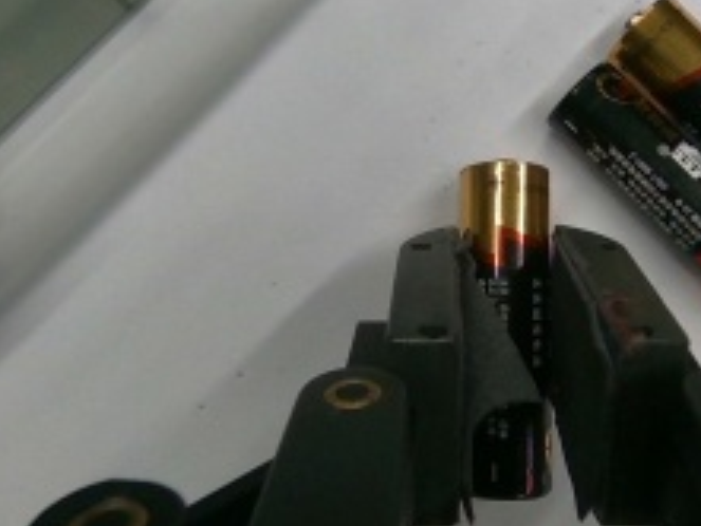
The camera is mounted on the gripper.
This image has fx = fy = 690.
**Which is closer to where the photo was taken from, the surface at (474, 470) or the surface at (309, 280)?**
The surface at (474, 470)

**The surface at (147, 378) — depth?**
Approximately 111mm

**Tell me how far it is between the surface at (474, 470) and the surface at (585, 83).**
Approximately 60mm

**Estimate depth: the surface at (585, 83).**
Approximately 102mm

